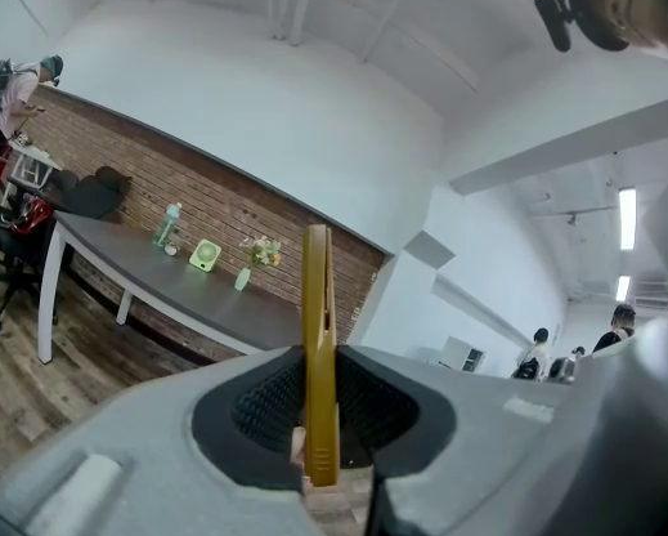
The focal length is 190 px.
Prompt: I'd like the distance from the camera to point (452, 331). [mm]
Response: around 1903 millimeters

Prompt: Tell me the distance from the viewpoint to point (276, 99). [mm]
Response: around 1137 millimeters

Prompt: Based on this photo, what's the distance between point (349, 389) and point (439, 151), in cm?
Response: around 220.2 centimeters

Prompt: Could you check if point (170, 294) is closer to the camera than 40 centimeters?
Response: no

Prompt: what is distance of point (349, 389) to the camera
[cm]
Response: around 9.3 centimeters

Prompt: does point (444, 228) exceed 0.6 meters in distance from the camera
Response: yes

